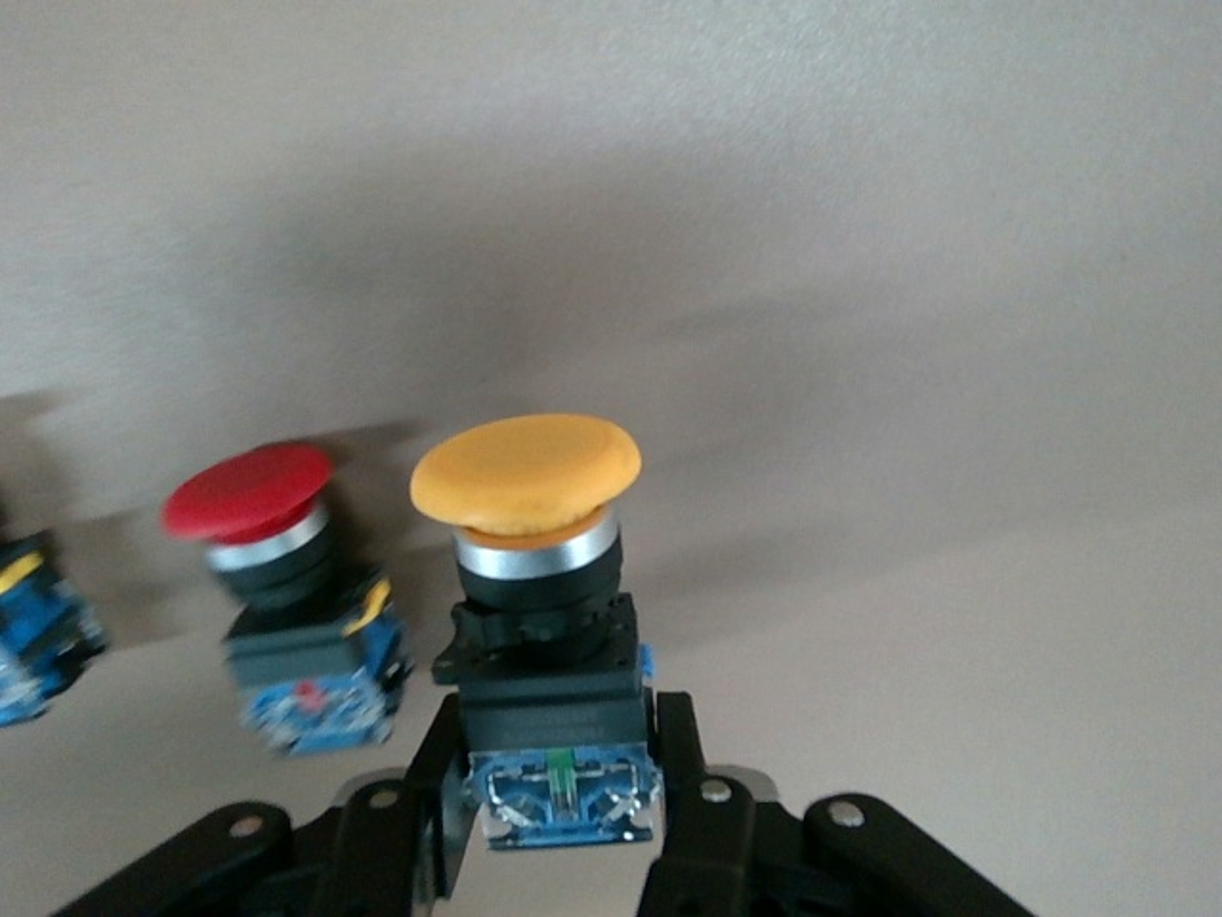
Q1. open gripper how much for the yellow button at <520, 476> (mm)? Reply in plain English.
A1. 38mm

Q2. How far does the camera sit from the red-capped button at <252, 495> (mm)? Reply in plain English.
A2. The red-capped button at <252, 495> sits about 174mm away.

